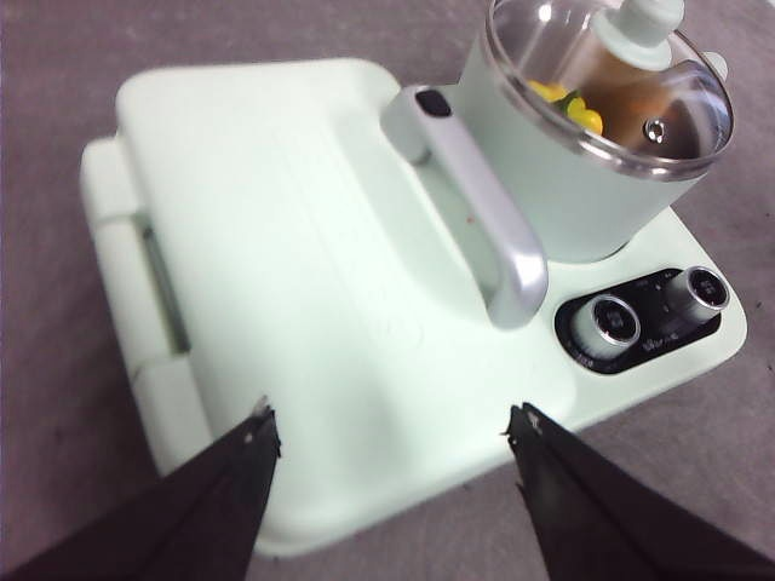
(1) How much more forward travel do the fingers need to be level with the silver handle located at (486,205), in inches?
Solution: Roughly 6.0 in
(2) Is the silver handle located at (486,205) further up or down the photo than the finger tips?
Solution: Up
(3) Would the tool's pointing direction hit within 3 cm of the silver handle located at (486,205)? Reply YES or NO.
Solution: NO
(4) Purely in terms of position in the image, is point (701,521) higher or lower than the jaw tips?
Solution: Lower
